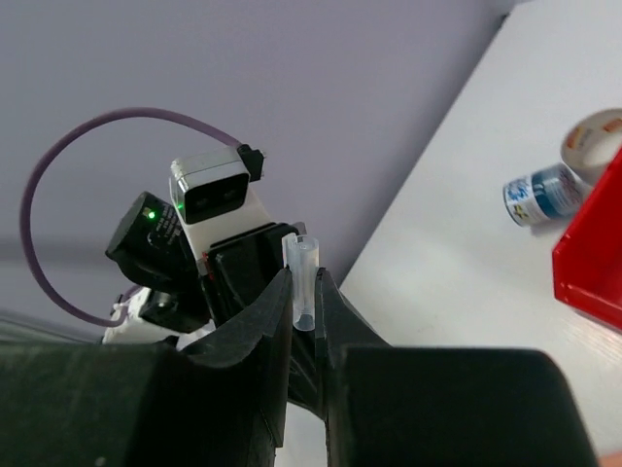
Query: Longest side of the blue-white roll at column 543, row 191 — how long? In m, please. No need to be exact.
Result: 0.10
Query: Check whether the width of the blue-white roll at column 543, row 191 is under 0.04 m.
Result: no
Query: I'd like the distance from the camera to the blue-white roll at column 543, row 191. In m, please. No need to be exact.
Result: 0.47
